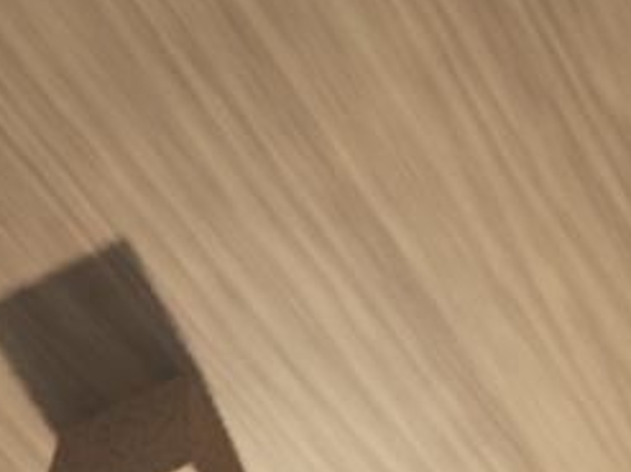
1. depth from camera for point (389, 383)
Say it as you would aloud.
Fourteen inches.
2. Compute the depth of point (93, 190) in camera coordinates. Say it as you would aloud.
Twelve inches.
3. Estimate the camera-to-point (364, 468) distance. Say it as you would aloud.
Fifteen inches.
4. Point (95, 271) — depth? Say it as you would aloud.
Twelve inches.
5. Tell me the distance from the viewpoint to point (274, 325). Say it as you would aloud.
Thirteen inches.
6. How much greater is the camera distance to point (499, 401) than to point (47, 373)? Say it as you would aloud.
Two inches.
